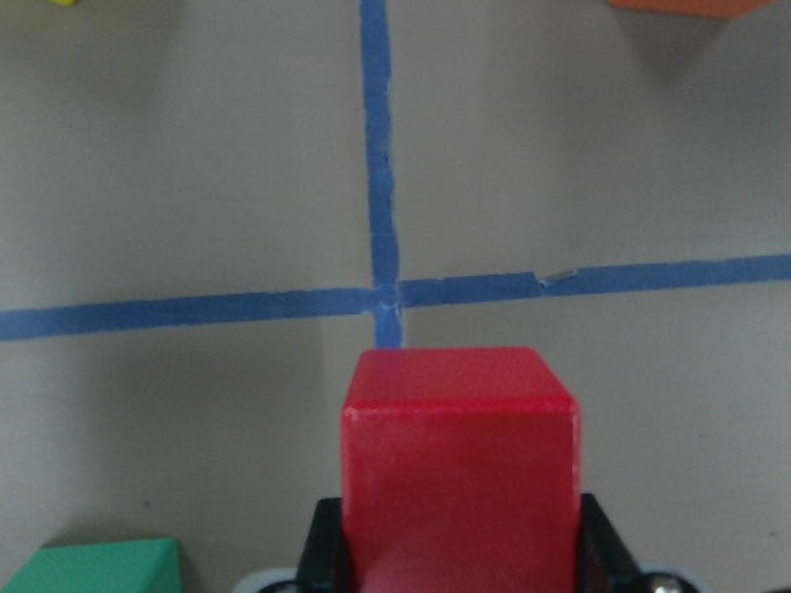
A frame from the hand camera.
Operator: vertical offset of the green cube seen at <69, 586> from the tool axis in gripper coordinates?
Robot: Down: 0.031 meters.
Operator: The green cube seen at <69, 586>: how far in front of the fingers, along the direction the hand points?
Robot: 0.027 meters.
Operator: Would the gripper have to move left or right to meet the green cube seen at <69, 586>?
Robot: Left.
